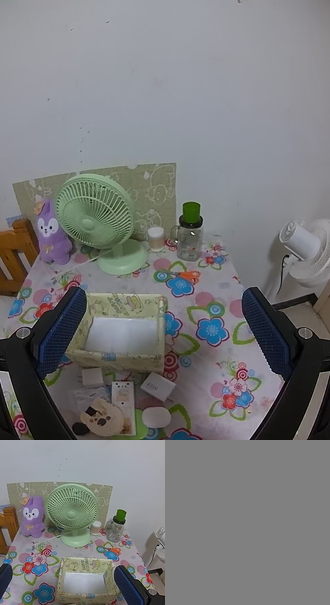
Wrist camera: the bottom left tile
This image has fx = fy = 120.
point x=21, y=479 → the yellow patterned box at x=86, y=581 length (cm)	59.2
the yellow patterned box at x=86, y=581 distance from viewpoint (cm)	45.0
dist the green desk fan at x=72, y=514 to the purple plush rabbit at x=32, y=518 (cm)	25.2
